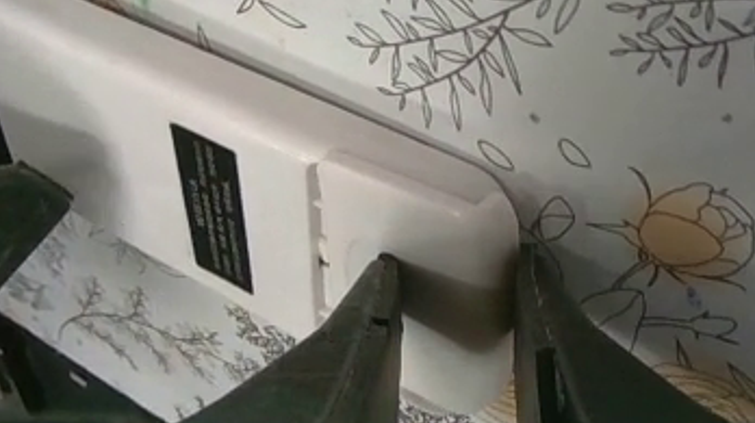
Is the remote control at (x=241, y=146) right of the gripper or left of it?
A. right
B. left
B
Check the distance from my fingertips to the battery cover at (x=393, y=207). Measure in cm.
1.8 cm
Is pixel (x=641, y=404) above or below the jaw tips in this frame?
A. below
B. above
A
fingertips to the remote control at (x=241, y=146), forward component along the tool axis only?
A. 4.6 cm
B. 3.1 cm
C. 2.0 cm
C
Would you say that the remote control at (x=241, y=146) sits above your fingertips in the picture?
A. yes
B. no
A
